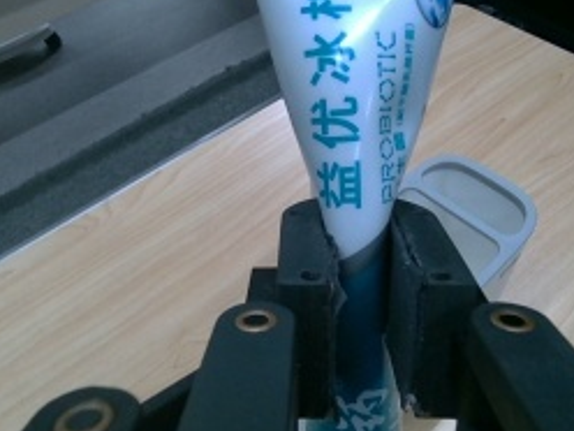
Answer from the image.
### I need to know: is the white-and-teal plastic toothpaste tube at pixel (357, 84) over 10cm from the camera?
Nope.

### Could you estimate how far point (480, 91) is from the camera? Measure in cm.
51.0cm.

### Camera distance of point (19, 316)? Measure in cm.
41.2cm.

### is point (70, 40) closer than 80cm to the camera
Nope.

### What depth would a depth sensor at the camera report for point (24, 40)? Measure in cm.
166.3cm.

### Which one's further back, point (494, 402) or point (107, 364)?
Point (107, 364).

